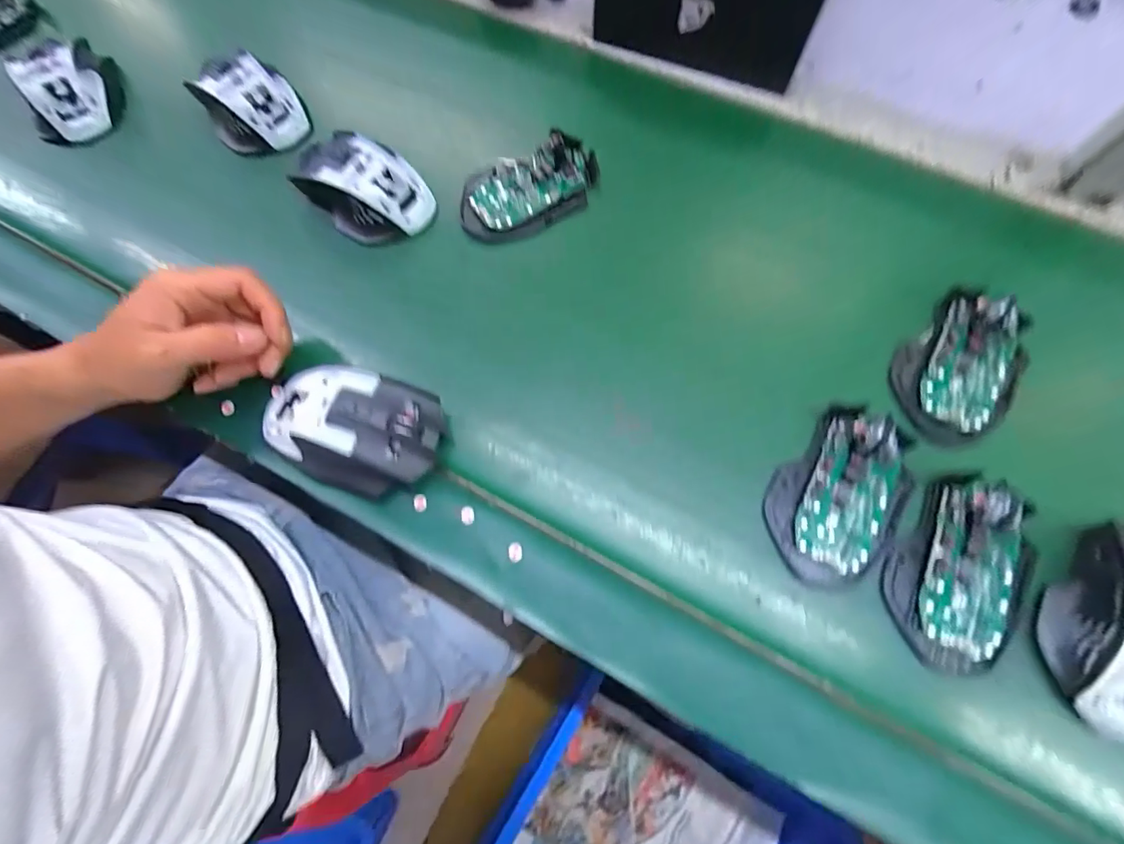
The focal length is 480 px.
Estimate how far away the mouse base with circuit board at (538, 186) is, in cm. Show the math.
Endpoints: (462, 228), (595, 153)
True span ≈ 12.2 cm
Apparent span = √((595 − 462)² + (228 − 153)²) = 153 px
Distance from the camera = focal length × true span / apparent span = 480 × 12.2 / 153 = 38.3 cm
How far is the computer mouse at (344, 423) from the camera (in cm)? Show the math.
Endpoints: (268, 400), (438, 458)
True span ≈ 11.2 cm
Apparent span = √((438 − 268)² + (458 − 400)²) = 180 px
Distance from the camera = focal length × true span / apparent span = 480 × 11.2 / 180 = 29.9 cm
